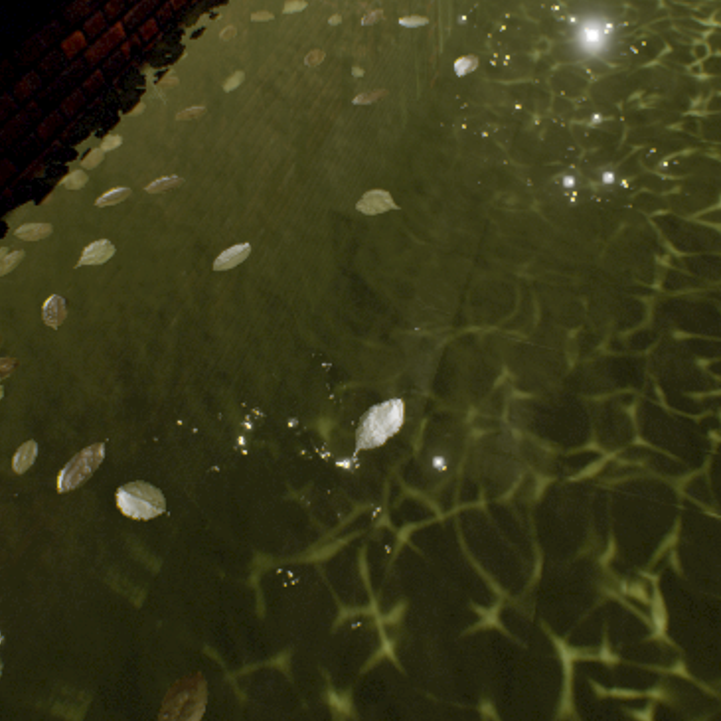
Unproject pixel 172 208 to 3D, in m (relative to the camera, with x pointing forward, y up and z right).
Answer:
(3.60, 0.91, -1.12)

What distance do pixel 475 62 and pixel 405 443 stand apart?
364 centimetres

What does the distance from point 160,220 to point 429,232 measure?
13.2ft

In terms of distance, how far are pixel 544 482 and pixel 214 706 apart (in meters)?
3.11

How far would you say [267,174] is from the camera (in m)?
4.58

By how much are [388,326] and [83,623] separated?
3623 millimetres

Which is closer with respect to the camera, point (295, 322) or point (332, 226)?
point (295, 322)

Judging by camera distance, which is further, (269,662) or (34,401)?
(269,662)

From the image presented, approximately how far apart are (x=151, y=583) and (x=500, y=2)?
946 cm

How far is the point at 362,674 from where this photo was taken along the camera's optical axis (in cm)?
481

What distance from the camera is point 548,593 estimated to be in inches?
206

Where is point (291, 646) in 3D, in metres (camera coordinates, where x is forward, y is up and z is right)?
(4.79, -2.07, -0.53)

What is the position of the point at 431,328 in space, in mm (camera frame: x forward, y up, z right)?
(6361, 344, 684)

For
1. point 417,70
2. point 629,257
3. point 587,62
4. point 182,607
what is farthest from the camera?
point 587,62

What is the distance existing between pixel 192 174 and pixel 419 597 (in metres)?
3.59

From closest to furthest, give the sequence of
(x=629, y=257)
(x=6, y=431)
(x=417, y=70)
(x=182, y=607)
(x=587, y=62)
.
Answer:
(x=6, y=431)
(x=182, y=607)
(x=629, y=257)
(x=417, y=70)
(x=587, y=62)

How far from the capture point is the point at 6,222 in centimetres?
255

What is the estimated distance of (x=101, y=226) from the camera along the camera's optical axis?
10.1 feet

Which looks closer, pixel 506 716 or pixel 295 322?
pixel 506 716

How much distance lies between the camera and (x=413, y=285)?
6.61 meters

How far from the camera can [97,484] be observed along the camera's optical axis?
3.82 metres

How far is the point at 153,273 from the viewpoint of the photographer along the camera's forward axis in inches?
140

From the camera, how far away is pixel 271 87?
4.36 meters
